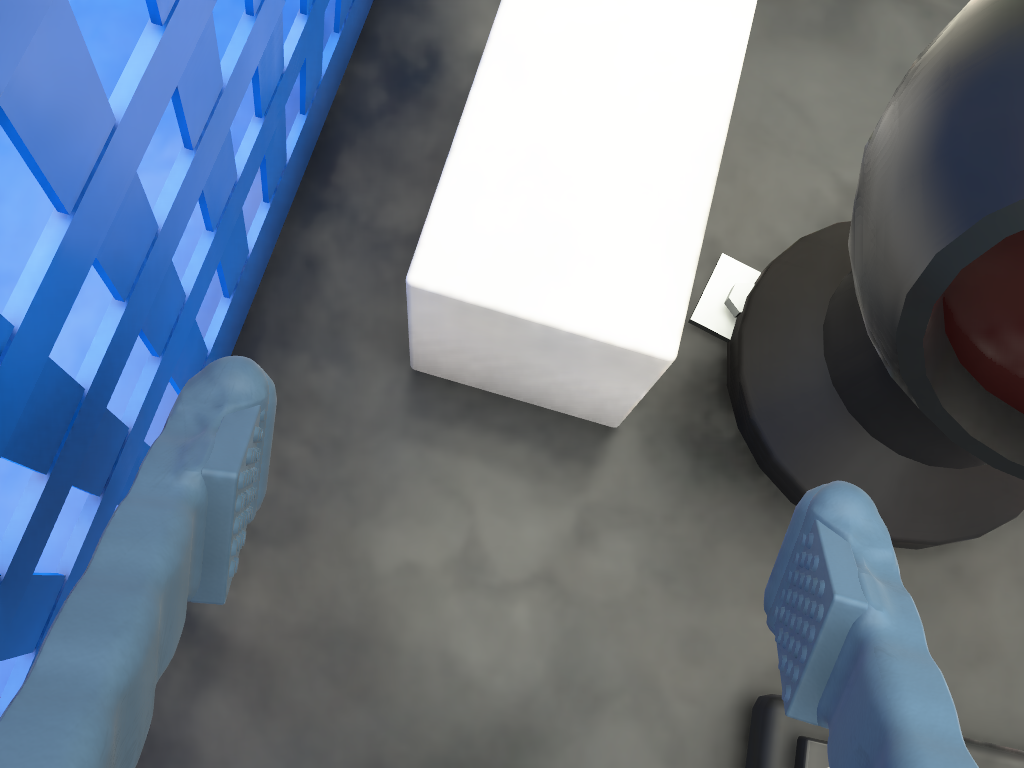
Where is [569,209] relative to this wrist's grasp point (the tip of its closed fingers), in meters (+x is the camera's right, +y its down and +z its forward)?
(0.011, -0.067, 0.047)

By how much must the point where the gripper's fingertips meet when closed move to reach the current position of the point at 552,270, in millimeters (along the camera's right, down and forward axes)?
(7, -50, 41)

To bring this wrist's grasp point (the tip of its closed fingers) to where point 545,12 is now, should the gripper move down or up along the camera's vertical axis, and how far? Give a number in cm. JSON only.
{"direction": "up", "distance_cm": 12.5}

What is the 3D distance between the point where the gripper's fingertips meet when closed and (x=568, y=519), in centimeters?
9.7

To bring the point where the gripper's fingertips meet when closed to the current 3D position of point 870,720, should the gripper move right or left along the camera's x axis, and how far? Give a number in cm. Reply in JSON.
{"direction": "right", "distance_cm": 4.7}

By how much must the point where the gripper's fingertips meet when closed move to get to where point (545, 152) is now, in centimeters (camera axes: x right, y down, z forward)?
(0.5, -8.2, 5.1)

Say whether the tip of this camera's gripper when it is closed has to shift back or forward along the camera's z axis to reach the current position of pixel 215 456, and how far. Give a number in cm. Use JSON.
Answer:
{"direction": "back", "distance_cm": 3.7}

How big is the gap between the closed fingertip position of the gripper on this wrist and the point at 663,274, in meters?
0.07

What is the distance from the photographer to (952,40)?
6.79 inches

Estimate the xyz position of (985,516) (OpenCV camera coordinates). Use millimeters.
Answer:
(145, 40, 265)

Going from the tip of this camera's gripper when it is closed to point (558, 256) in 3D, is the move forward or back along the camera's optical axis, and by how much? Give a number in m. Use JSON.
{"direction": "forward", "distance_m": 0.043}

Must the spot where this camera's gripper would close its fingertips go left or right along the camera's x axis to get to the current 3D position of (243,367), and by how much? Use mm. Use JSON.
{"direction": "left", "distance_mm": 53}

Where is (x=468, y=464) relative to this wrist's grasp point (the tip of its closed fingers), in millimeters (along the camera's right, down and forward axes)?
(-17, 3, 96)

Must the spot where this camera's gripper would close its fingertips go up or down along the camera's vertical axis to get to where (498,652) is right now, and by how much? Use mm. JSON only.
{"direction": "down", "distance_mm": 57}

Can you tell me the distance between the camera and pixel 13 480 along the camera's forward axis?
25.2 centimetres

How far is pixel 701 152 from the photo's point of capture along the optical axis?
0.758ft

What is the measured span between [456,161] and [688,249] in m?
0.06

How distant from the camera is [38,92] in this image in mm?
105

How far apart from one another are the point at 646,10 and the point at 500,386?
0.12 m

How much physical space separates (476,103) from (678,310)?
0.08 meters
